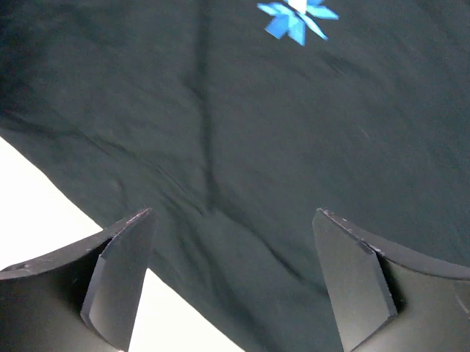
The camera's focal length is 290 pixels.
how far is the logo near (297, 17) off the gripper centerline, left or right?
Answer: Right 5.1 cm.
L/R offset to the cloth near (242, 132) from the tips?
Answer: Right 0.8 cm.
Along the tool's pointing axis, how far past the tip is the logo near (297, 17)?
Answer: Approx. 16.1 cm.
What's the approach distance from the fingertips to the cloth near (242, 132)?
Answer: Approx. 10.2 cm.
